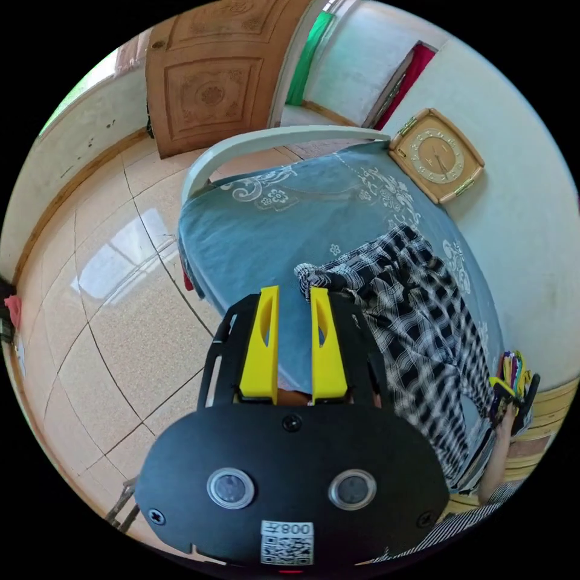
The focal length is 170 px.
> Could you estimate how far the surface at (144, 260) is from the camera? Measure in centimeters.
65.1
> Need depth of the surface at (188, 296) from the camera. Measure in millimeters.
685
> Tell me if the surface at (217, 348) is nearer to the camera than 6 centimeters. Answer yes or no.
No.
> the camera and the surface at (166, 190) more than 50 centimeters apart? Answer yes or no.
Yes.
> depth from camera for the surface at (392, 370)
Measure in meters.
0.246
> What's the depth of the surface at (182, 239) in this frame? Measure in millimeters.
229
